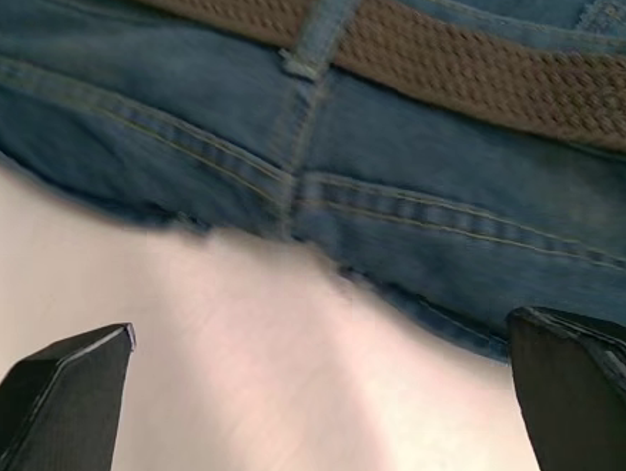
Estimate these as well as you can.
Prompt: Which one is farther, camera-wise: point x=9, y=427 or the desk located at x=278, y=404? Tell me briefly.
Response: That would be the desk located at x=278, y=404.

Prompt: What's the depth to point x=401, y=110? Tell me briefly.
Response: 17.5 centimeters from the camera.

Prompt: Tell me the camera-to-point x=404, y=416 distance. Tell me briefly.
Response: The depth is 18.2 centimeters.

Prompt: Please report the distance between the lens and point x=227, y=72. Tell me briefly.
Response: 18.2 centimeters or so.

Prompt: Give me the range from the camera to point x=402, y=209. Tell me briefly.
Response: Depth: 17.0 centimeters.

